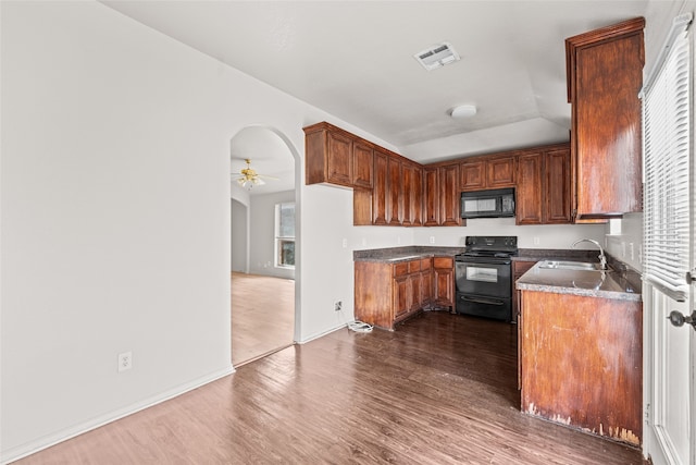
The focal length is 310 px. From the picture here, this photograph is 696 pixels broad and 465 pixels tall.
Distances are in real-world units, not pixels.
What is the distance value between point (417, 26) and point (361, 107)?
1.44 meters

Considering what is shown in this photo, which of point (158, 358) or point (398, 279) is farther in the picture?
point (398, 279)

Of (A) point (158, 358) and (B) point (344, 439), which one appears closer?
(B) point (344, 439)

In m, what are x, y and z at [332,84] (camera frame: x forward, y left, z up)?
(2.99, 0.15, 1.43)

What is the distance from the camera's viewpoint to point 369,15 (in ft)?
6.68

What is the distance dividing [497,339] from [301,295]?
2230 millimetres

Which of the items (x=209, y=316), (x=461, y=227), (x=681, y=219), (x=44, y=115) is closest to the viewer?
(x=681, y=219)

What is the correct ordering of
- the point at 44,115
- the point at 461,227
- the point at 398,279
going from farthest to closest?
the point at 461,227
the point at 398,279
the point at 44,115

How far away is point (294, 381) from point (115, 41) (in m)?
2.72

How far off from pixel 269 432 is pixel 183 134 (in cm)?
216

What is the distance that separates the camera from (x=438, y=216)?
493 cm

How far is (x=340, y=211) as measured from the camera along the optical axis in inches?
155

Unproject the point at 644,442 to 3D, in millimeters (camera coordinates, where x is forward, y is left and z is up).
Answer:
(1681, -1611, -1141)

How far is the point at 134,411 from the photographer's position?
2066 millimetres

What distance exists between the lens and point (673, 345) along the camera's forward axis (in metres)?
1.37

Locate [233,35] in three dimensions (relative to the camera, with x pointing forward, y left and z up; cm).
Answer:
(226, 84, 144)

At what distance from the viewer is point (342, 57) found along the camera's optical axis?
252cm

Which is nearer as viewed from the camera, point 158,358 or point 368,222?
point 158,358

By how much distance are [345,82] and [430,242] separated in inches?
128

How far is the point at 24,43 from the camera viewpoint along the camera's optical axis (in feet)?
5.57

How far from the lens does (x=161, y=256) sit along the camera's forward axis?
2240 mm

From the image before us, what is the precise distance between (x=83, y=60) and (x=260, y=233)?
22.7 feet

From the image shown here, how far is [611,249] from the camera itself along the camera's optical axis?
3197mm
